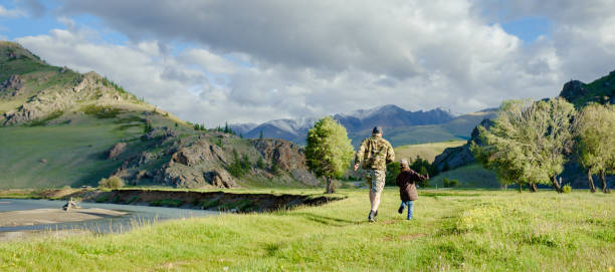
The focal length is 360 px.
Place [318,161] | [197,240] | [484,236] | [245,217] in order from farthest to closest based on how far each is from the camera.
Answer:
[318,161]
[245,217]
[197,240]
[484,236]

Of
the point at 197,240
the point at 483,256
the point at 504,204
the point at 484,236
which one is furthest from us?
the point at 504,204

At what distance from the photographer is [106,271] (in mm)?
9055

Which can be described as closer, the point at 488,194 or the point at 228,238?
the point at 228,238

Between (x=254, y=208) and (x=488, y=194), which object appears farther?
(x=254, y=208)

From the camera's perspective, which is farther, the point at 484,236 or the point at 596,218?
the point at 596,218

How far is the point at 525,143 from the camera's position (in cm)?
4831

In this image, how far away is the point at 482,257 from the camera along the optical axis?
8289 mm

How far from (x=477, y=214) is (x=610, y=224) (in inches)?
162

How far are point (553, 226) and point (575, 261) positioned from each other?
4.57 metres

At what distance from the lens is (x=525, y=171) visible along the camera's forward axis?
1788 inches

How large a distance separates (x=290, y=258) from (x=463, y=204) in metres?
20.9

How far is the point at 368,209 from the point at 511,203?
27.7ft

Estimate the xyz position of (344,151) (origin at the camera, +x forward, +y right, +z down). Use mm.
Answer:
(63125, 6382, 2623)

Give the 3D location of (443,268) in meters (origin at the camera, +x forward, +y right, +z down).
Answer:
(7.00, 2.63, 2.56)

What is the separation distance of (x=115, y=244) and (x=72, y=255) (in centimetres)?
144

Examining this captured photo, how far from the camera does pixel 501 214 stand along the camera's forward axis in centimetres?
1528

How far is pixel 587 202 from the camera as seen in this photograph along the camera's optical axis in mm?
23016

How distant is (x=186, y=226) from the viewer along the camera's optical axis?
1453cm

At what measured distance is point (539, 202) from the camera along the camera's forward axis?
22.4m

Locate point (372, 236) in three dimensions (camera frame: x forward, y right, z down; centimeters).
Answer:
(1237, 221, 343)

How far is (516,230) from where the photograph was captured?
35.8ft

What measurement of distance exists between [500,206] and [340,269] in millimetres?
14921
